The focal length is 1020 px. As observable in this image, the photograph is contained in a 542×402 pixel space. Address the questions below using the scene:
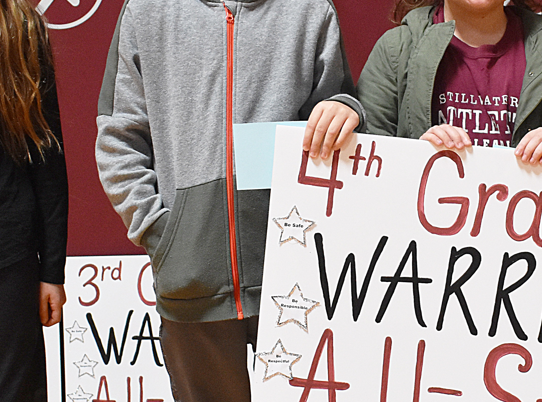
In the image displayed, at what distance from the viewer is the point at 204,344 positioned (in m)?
1.88

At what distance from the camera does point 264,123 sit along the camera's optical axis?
69.9 inches

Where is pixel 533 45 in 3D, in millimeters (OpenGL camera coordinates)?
(452, 267, -1735)

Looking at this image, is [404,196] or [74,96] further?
[74,96]

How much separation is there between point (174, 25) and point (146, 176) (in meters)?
0.27

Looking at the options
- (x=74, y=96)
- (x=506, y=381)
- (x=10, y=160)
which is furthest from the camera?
(x=74, y=96)

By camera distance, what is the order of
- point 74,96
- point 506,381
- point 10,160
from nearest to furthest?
1. point 506,381
2. point 10,160
3. point 74,96

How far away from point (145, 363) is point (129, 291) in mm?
224

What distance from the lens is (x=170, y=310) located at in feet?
6.06

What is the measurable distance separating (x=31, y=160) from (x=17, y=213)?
107 millimetres

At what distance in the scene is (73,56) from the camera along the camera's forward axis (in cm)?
317

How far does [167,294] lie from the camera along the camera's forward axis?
5.99ft

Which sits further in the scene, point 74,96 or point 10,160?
point 74,96

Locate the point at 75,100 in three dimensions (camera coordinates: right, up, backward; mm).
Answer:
(-590, 303, -3187)

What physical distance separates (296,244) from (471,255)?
299mm

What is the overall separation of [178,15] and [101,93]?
21 cm

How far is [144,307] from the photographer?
3126 millimetres

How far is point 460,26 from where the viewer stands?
180 cm

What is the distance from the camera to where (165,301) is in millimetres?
1848

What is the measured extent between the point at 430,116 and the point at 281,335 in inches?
18.1

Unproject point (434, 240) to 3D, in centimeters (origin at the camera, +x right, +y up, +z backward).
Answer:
(28, -7, -171)

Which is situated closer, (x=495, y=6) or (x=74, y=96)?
(x=495, y=6)

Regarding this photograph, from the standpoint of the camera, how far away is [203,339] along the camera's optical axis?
1.87m
